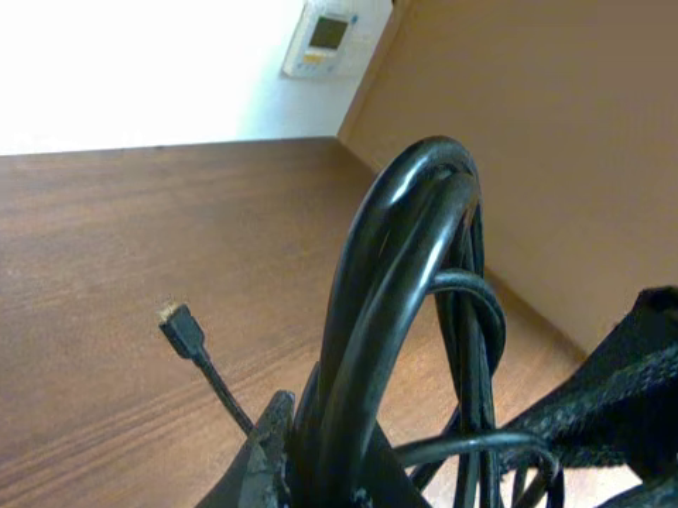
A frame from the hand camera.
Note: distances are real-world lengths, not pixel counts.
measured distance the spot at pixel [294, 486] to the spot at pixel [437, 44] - 93.5cm
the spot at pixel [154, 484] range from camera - 36.2cm
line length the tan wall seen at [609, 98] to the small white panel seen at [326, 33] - 47.4cm
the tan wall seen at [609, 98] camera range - 72.0cm
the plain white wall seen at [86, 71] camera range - 56.7cm
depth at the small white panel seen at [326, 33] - 80.7cm
